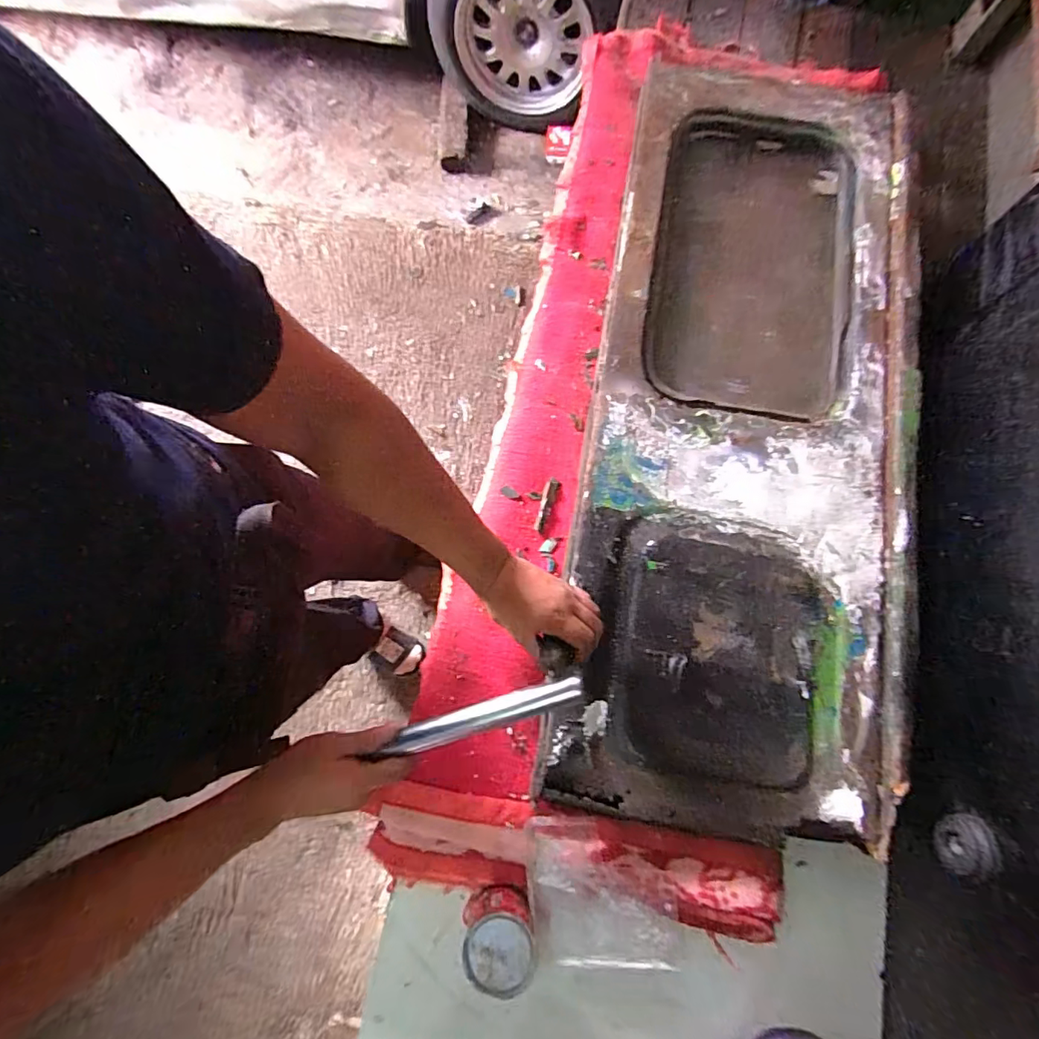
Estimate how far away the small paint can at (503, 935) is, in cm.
53.2
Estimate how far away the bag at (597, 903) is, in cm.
55.4
